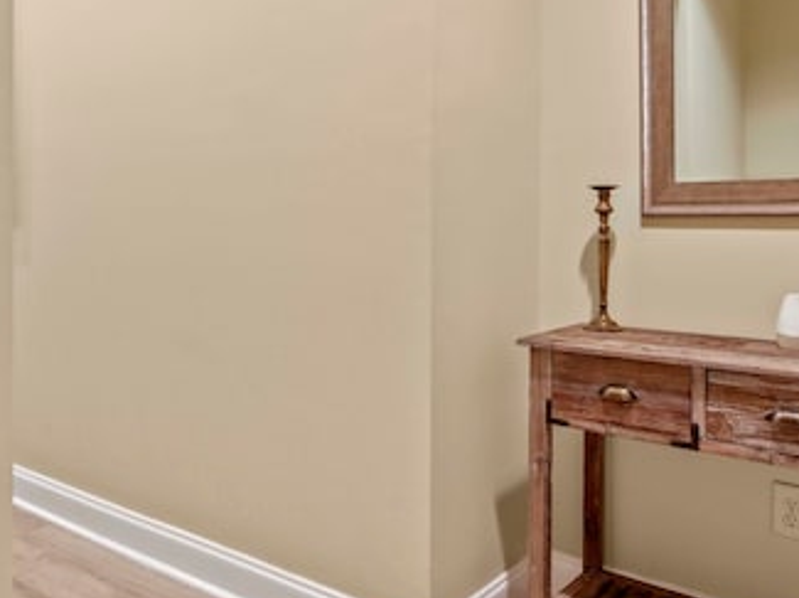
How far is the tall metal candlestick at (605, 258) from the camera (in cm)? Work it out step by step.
Edge pixels: (604, 184), (604, 331)
True size ≈ 37.4 cm
Size in pixels = 331 - 184 = 147 px
Focal length ≈ 760 px
Depth = focal length × true size / size in pixels = 760 × 37.4 / 147 = 193.4 cm
